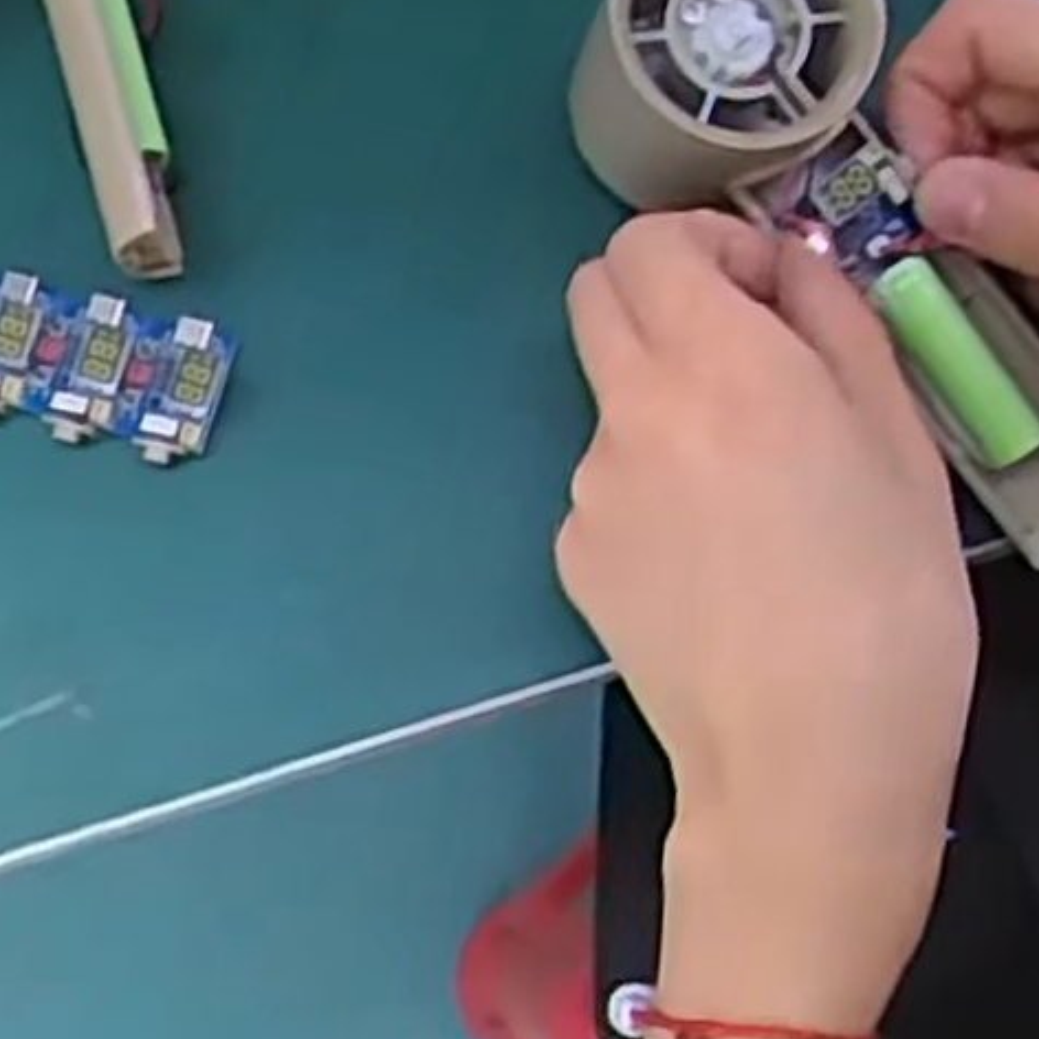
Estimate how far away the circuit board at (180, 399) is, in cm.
37.9
